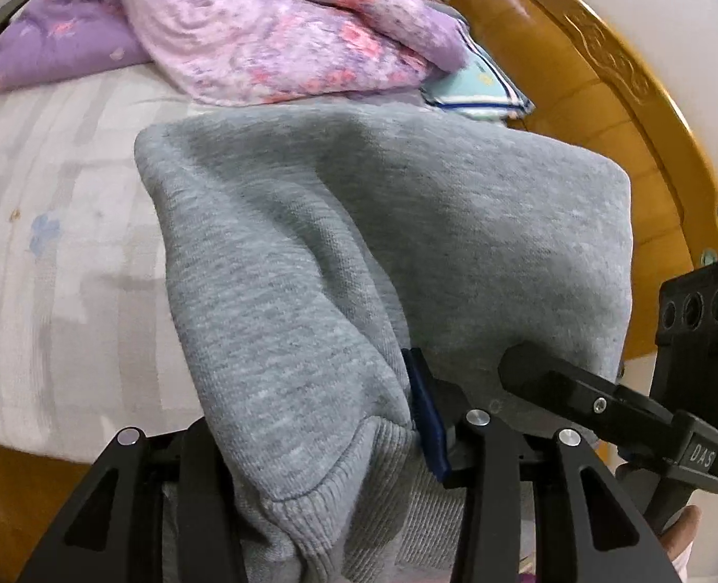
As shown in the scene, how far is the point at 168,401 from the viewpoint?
1.380 feet

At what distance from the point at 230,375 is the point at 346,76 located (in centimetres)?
77.6

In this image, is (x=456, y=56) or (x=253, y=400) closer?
(x=253, y=400)

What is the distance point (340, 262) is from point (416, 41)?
2.715 feet

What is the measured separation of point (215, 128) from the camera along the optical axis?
9.1 cm

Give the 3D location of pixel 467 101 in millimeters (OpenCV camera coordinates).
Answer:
(343, -584, 828)

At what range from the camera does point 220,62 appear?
56.9cm

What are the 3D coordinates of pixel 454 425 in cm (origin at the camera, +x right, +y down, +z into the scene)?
(2.5, 3.6, 7.8)

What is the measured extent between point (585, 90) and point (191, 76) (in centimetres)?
111.0

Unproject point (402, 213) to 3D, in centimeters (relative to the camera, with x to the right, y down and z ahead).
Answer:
(1.4, -2.6, 10.3)

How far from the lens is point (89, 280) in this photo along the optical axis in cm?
41.1

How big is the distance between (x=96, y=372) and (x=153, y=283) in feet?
0.614

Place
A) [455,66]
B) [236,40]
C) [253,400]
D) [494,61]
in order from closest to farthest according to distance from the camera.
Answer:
[253,400]
[236,40]
[455,66]
[494,61]

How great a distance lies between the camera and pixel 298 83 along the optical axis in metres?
0.609

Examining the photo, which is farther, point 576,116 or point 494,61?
point 494,61

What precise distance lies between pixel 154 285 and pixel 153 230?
10.4cm

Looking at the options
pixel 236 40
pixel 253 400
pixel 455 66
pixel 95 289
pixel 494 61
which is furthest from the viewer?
pixel 494 61

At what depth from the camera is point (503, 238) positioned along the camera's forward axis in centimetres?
10.0

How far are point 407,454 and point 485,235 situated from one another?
0.237ft

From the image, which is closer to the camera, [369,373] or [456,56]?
[369,373]

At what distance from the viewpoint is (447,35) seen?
2.060ft

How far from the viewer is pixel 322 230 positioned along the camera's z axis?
9.3 cm

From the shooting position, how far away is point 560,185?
0.107 m
